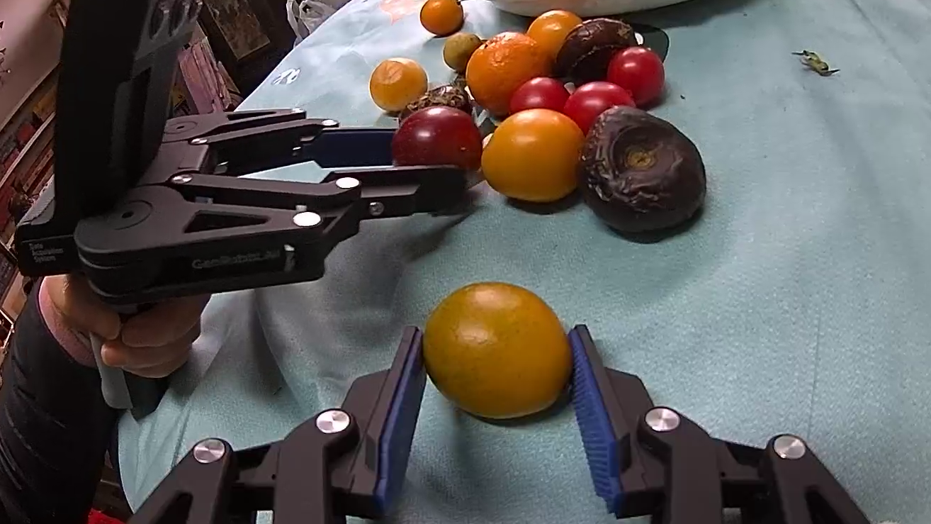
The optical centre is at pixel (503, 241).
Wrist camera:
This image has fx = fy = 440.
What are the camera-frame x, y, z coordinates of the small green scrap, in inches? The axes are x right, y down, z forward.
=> [6.1, -3.2, 6.4]
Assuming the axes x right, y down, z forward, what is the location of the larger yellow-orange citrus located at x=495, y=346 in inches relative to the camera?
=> [0.0, 1.1, 4.0]
